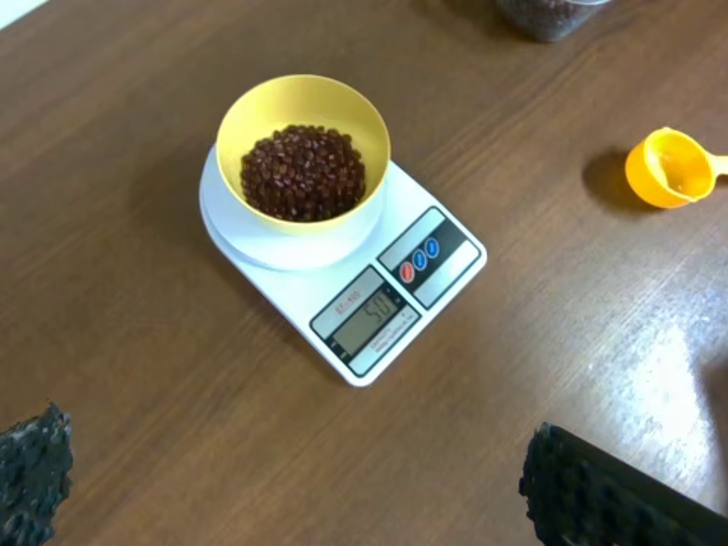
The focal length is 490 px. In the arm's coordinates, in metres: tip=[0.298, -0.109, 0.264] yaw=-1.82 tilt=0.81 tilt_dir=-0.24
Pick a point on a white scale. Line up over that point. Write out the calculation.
White scale: pixel (360, 281)
Going straight down, the gripper lands at: (309, 454)
Error right in the image ≈ 0.038 m
Error up in the image ≈ 0.123 m
Image right, in the arm's axes = (cos(yaw), sin(yaw)) = (cos(-1.82), sin(-1.82)) = (-0.247, -0.969)
Image up, in the arm's axes = (-sin(yaw), cos(yaw)) = (0.969, -0.247)
Move = error right × image right + error up × image up = 0.038 × (-0.247, -0.969) + 0.123 × (0.969, -0.247) = (0.110, -0.067) m
New position = tip + move = (0.298, -0.109) + (0.110, -0.067) = (0.408, -0.176) m
Distance to move = √(0.110² + (-0.067)²) = 0.129 m
Already lined up (within 0.02 m)? 0.129 ≥ 0.02, so no
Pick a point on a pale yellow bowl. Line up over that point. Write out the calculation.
Pale yellow bowl: pixel (302, 99)
Going straight down, the gripper lands at: (309, 454)
Error right in the image ≈ -0.006 m
Error up in the image ≈ 0.252 m
Image right, in the arm's axes = (cos(yaw), sin(yaw)) = (cos(-1.82), sin(-1.82)) = (-0.247, -0.969)
Image up, in the arm's axes = (-sin(yaw), cos(yaw)) = (0.969, -0.247)
Move = error right × image right + error up × image up = -0.006 × (-0.247, -0.969) + 0.252 × (0.969, -0.247) = (0.246, -0.056) m
New position = tip + move = (0.298, -0.109) + (0.246, -0.056) = (0.544, -0.165) m
Distance to move = √(0.246² + (-0.056)²) = 0.252 m
Already lined up (within 0.02 m)? 0.252 ≥ 0.02, so no
